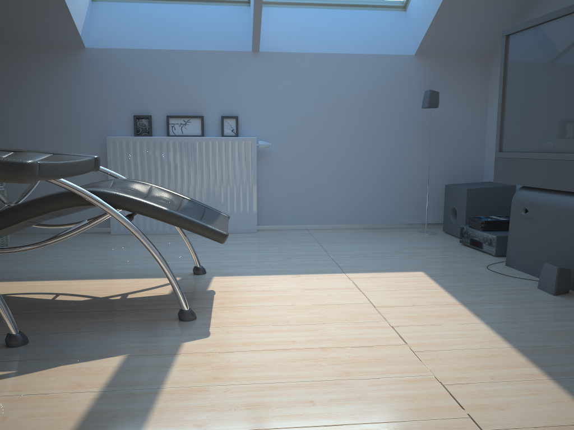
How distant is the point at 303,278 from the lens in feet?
9.01

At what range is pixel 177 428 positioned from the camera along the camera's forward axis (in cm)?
128

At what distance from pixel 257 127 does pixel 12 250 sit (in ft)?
8.18

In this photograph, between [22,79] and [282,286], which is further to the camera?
[22,79]

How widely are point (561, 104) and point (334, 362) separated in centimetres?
195

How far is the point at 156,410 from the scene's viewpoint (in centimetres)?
137

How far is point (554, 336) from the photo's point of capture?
1916 mm

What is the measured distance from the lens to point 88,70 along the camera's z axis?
13.1ft

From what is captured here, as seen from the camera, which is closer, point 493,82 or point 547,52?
point 547,52

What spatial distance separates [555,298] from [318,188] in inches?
89.3

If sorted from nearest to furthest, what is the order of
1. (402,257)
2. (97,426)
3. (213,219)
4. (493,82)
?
(97,426)
(213,219)
(402,257)
(493,82)

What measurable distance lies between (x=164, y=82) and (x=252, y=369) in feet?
10.0

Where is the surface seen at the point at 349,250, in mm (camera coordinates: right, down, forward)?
(439, 250, 3489)

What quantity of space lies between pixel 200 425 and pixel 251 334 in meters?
0.64

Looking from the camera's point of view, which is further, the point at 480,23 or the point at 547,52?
the point at 480,23

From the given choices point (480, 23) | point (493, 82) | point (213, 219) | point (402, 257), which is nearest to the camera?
point (213, 219)

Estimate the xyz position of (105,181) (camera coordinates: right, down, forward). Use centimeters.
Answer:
(-96, -18, 264)

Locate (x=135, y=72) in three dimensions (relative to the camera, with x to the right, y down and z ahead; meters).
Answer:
(-1.23, -1.16, 4.04)

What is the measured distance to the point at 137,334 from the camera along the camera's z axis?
1923 mm

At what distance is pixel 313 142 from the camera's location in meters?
4.26

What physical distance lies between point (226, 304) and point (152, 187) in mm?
770

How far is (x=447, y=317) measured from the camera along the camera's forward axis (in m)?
2.13

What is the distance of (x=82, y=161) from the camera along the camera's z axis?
4.90 ft
